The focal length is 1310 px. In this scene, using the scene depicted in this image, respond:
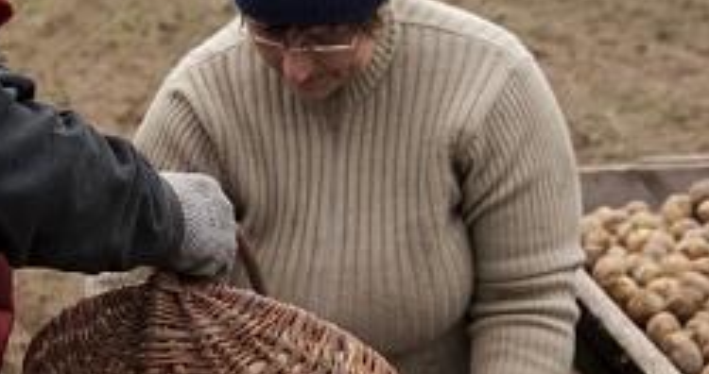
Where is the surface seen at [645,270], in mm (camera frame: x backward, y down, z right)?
(-3041, 188, 648)

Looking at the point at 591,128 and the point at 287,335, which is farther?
the point at 591,128

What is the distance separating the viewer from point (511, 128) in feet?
7.32

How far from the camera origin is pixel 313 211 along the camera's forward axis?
224cm

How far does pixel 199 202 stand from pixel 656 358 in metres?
1.35

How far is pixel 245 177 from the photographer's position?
2.25 meters

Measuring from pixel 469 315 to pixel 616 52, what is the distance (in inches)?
510

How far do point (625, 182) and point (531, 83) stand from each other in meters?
1.60

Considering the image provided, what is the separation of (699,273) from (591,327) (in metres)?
0.27

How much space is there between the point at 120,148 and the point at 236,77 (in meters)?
0.87

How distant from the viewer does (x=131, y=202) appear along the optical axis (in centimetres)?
139

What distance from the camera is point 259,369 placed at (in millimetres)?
1533

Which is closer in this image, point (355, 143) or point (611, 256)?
point (355, 143)

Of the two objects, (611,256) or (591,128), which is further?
(591,128)

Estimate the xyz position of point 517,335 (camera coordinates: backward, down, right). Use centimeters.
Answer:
(-230, 26, 28)

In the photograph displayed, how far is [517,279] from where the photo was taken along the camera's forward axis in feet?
7.55

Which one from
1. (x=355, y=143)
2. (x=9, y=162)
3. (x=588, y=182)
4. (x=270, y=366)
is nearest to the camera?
(x=9, y=162)

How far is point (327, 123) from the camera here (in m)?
2.23

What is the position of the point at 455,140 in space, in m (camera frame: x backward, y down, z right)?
(-2.21, -0.08, 0.16)

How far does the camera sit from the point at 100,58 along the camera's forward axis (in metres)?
14.8

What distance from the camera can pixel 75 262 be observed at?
4.41ft

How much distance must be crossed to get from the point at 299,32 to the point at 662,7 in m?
18.9

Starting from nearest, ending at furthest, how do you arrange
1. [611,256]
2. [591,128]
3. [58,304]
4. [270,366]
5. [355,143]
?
[270,366], [355,143], [611,256], [58,304], [591,128]
